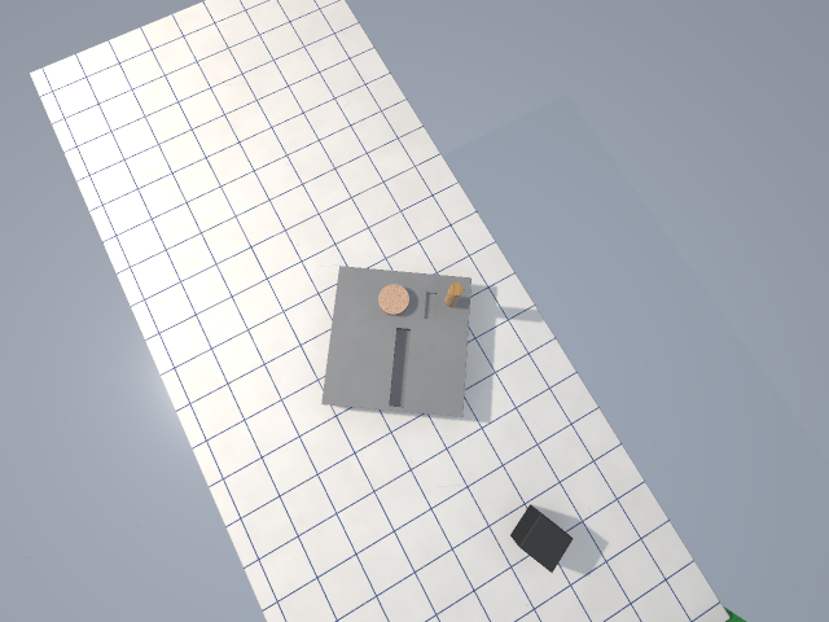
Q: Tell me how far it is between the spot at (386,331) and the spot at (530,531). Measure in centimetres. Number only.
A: 29.9
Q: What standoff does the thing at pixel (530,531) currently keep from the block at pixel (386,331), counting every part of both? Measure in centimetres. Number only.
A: 14.3
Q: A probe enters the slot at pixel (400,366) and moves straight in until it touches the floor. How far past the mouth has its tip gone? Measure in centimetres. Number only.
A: 1.3
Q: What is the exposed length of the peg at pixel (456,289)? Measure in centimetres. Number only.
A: 6.5
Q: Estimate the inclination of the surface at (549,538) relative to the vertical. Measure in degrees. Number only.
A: 90
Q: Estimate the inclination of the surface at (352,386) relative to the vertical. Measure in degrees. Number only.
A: 90
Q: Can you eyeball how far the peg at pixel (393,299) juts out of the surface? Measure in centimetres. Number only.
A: 1.1
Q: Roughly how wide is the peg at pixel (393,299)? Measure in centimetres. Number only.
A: 4.1
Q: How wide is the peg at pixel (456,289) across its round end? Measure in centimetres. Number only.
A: 1.6
